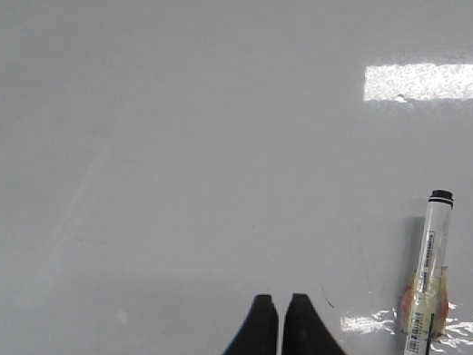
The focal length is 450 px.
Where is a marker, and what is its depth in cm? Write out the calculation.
Pixel: (429, 276)
Endpoints: (413, 297), (438, 301)
Size in the image = sqrt((438 - 413)^2 + (301 - 297)^2) = 25 px
True size: about 1.6 cm
Distance from the camera = focal length * true size / size in the image = 450 * 1.6 / 25 = 28.8 cm
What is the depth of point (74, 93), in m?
0.359
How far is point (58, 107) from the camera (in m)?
0.356
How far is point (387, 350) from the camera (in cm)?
29.8
